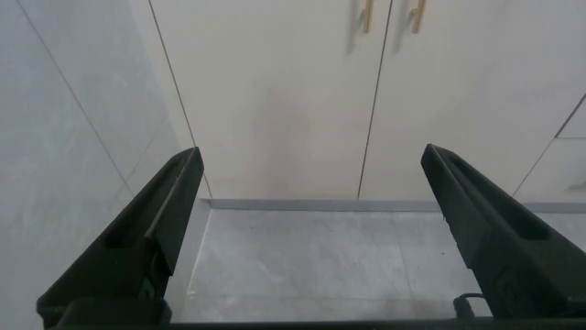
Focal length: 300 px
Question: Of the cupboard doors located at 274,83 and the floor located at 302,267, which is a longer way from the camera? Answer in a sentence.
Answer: The floor is deeper.

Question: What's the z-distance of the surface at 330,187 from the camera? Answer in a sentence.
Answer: It's about 777 mm away.

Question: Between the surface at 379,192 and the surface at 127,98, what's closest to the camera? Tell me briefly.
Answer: Should be the surface at 127,98.

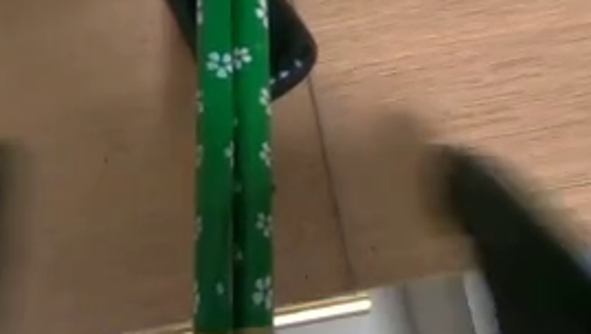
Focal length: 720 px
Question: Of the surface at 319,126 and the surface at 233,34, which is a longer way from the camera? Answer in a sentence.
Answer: The surface at 319,126 is deeper.

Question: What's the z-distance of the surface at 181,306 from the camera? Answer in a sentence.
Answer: It's about 145 mm away.

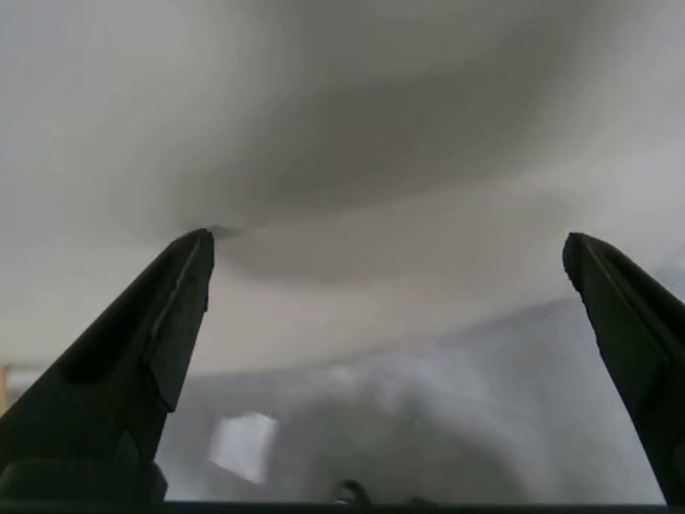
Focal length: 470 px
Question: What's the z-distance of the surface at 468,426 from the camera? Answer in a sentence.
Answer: It's about 650 mm away.

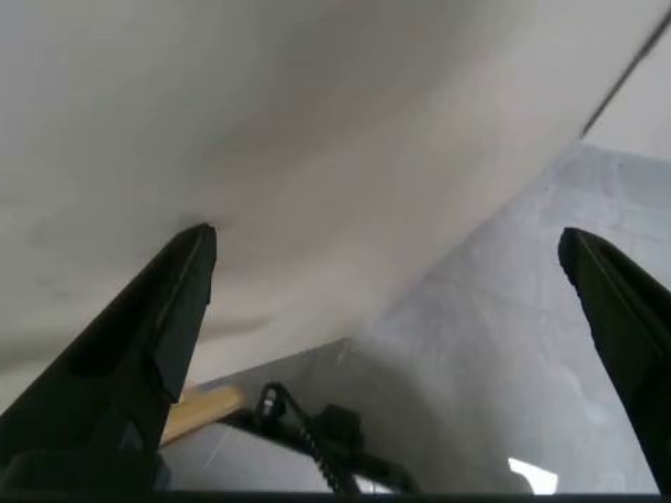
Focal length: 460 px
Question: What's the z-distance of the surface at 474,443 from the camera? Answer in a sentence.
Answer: It's about 671 mm away.

